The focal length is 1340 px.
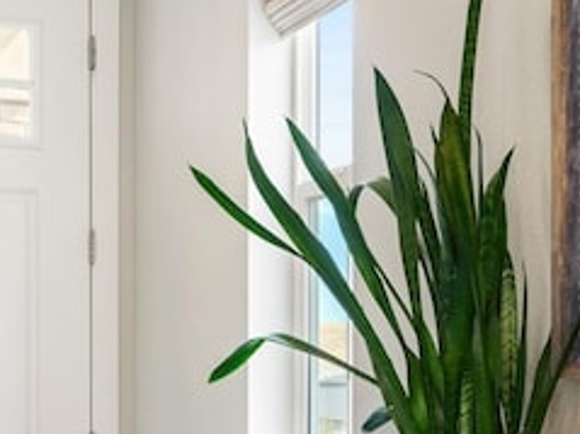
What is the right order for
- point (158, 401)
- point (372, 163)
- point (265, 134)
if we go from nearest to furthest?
point (372, 163) → point (265, 134) → point (158, 401)

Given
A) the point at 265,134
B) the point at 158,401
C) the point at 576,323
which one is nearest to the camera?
the point at 576,323

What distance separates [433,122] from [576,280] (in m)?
0.58

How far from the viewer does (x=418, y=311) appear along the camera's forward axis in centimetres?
192

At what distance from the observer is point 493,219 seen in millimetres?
1876

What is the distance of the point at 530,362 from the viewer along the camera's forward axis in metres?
2.06

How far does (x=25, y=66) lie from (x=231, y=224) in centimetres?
102

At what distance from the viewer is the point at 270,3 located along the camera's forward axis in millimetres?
3185

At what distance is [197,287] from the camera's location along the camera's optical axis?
355cm

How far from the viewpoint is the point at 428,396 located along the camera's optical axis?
74.8 inches

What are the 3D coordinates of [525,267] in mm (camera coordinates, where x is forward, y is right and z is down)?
(2095, 363, 80)

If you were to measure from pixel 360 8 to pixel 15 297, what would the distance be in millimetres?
1682

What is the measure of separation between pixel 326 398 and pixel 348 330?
24 cm

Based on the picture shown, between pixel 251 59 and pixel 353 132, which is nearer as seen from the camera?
pixel 353 132

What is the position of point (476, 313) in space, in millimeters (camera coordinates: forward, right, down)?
(1885, 260, 136)

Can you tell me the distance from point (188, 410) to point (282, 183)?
29.2 inches

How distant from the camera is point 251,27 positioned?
3256 millimetres

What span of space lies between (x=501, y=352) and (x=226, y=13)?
1732mm

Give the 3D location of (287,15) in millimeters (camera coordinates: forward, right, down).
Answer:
(3135, -7, -459)

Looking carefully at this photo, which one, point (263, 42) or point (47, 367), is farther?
point (47, 367)

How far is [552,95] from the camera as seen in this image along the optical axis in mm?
2003

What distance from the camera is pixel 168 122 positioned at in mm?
3794

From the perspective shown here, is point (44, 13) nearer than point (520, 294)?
No
